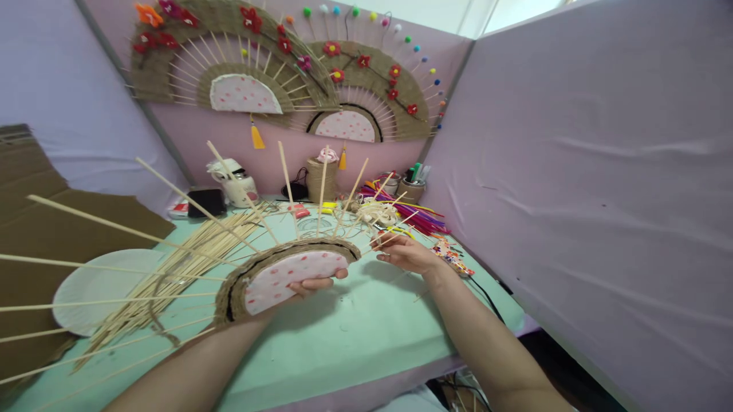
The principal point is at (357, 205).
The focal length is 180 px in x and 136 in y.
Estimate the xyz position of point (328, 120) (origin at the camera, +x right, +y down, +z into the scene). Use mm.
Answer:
(-79, -309, 494)

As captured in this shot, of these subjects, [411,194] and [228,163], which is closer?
[228,163]

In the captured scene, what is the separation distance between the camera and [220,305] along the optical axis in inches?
8.13

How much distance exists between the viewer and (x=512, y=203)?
1.273 feet

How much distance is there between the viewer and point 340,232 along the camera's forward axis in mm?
515

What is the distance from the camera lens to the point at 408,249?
1.104 ft

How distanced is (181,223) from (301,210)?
31.0 centimetres

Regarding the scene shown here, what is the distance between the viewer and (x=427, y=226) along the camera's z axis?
55.1cm

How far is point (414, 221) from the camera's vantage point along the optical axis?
583mm

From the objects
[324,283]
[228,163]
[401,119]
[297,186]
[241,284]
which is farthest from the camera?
[297,186]

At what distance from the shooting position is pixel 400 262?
14.14 inches

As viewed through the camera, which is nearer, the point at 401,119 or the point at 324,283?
the point at 324,283

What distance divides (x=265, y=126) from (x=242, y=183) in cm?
22.0

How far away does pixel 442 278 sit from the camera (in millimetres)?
326

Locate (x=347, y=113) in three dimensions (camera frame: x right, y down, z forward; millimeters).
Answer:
(-27, -330, 489)

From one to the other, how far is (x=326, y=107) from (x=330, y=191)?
33.1cm

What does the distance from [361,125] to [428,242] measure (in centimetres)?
48.9

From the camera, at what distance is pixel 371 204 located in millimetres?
576

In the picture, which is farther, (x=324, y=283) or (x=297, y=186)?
(x=297, y=186)

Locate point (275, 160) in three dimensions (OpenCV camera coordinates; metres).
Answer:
(-0.252, -0.183, 0.553)

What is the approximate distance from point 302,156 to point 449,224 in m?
0.529

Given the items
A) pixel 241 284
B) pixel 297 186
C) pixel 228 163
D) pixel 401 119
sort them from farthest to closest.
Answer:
pixel 297 186, pixel 401 119, pixel 228 163, pixel 241 284

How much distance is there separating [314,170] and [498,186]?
1.577ft
